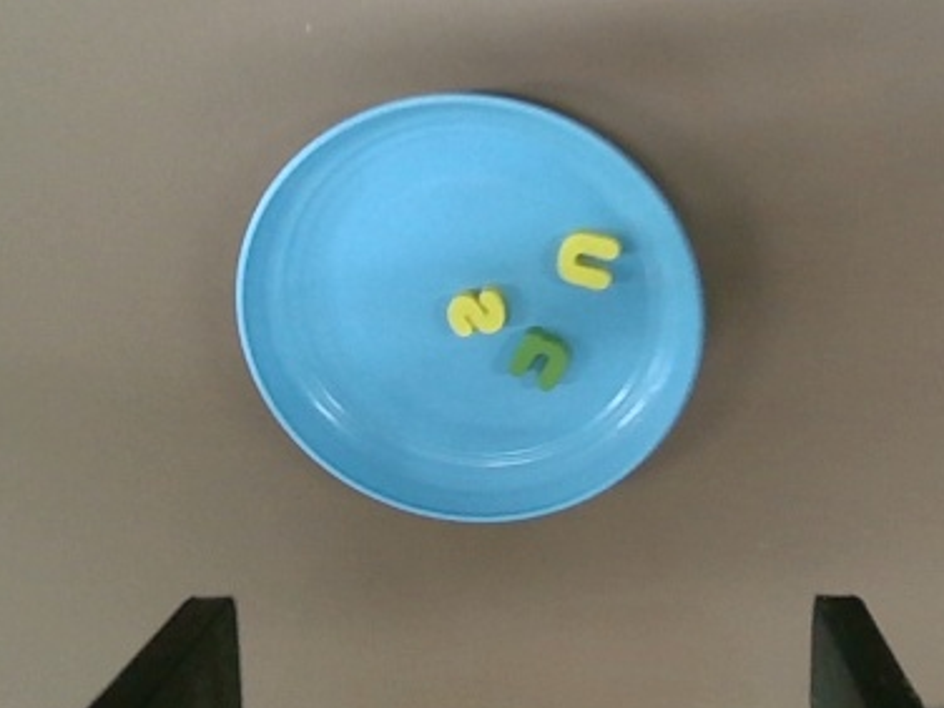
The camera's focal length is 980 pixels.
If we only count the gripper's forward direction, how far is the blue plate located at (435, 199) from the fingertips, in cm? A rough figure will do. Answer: 26 cm in the pointing direction.
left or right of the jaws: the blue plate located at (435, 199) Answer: My answer: left.
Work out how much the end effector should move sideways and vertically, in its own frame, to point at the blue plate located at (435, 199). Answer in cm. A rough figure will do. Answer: Move the gripper 6 cm left and 6 cm up.
